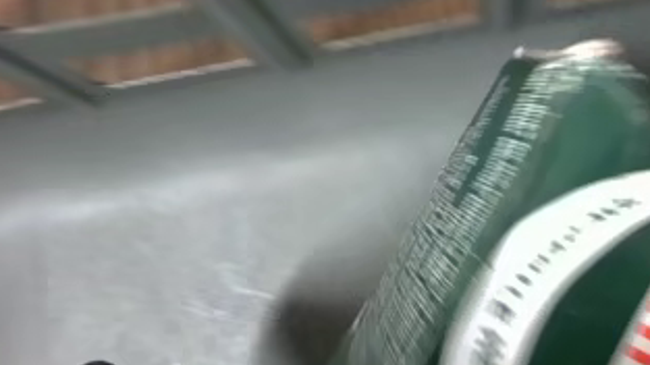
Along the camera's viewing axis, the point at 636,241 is 3 in out.
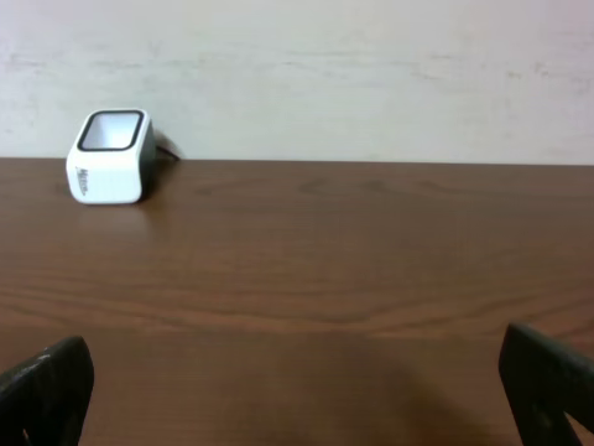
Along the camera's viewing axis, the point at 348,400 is 10 in out.
